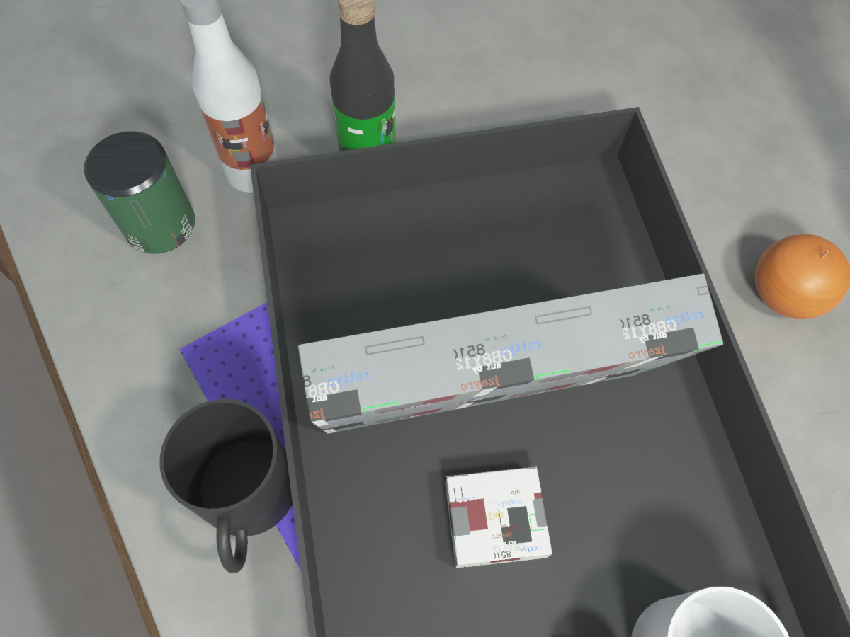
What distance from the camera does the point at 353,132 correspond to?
70.3 cm

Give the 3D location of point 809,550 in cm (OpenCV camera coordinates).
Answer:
(30.5, 18.4, 57.7)

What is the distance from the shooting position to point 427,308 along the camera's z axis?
72.7cm

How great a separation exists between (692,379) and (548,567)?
230mm

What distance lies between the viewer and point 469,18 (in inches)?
35.53

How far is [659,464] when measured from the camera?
0.67m

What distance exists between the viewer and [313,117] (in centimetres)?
83.1

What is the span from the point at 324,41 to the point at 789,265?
580 millimetres

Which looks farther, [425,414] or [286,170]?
[286,170]

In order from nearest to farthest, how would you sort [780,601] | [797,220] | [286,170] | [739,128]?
[780,601], [286,170], [797,220], [739,128]

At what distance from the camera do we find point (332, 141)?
81.7 centimetres

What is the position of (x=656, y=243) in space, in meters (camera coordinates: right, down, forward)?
(0.240, -0.078, 0.755)

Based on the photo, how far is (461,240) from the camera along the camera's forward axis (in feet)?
2.50

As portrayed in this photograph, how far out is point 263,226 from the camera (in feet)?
2.23

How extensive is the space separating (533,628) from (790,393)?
1.099 ft

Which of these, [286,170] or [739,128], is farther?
[739,128]

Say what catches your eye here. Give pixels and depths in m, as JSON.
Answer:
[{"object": "mug", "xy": [227, 472], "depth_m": 0.651}]

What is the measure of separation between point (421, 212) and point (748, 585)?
468 millimetres
